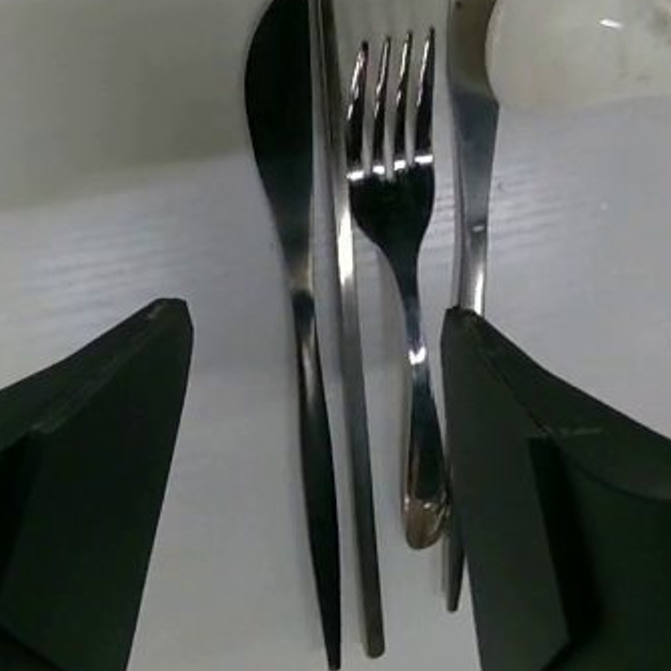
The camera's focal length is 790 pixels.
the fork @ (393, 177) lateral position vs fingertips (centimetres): right: 2
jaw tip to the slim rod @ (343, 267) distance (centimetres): 5
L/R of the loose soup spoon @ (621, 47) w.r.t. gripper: right
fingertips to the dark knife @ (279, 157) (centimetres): 5
